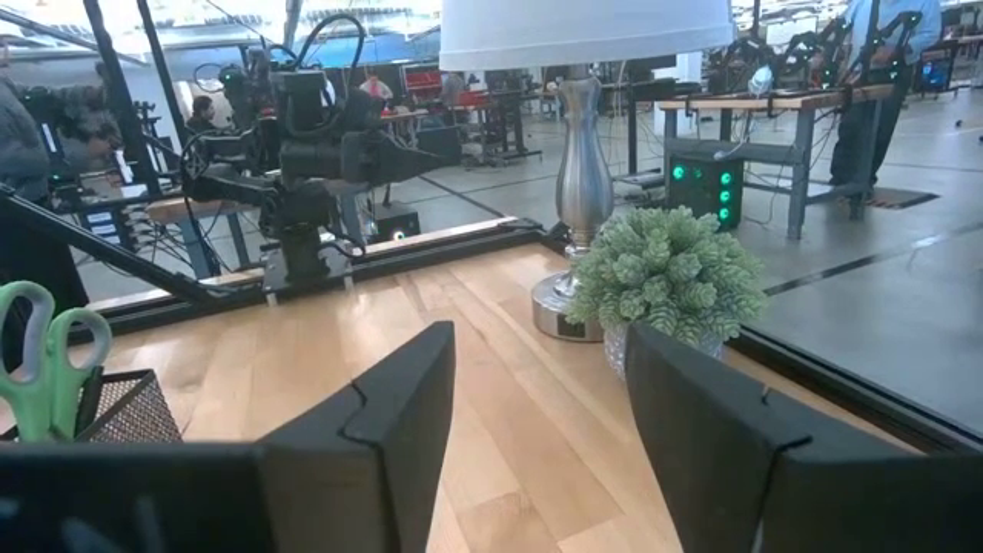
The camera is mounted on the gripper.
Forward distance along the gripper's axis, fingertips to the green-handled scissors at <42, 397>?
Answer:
~15.7 cm.
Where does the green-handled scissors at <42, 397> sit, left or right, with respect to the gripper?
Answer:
Left.
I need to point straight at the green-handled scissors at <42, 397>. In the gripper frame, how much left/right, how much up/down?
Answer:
28.4 cm to the left and 11.7 cm down.
